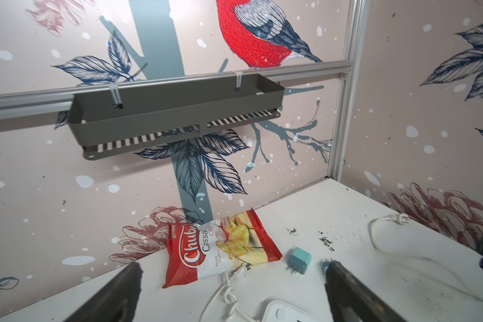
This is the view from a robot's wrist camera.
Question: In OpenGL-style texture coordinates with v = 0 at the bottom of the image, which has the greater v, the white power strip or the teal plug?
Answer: The teal plug.

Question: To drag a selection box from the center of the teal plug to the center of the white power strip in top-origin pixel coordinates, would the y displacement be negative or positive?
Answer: Positive.

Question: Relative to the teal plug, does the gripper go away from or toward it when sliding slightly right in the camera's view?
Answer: Toward.

